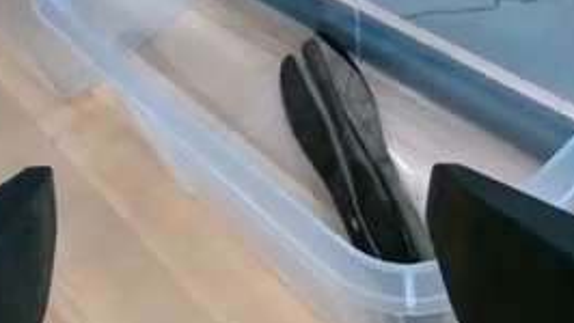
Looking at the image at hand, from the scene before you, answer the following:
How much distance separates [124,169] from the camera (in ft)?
1.47

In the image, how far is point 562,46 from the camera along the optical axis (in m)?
0.37

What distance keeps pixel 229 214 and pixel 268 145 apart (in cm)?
5.8

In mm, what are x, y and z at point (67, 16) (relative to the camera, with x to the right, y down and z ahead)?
(-103, -68, 316)

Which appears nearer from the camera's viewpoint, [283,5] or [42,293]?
[42,293]

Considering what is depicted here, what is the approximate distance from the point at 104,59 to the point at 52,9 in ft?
0.16

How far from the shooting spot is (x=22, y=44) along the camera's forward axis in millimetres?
487

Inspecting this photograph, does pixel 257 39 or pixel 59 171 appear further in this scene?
pixel 257 39

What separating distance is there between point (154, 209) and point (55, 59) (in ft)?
0.48

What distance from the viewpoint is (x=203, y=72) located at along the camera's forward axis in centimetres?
49.5

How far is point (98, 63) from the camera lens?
0.29m

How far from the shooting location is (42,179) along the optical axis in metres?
0.10

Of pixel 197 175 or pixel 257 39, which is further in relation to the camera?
pixel 257 39

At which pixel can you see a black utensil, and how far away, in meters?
[350, 149], 0.421 meters

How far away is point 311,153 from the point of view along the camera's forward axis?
0.43 meters

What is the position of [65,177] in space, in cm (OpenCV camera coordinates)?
(-14.6, 1.1, 45.2)

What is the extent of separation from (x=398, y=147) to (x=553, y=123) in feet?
0.27

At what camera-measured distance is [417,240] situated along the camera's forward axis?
37.8cm
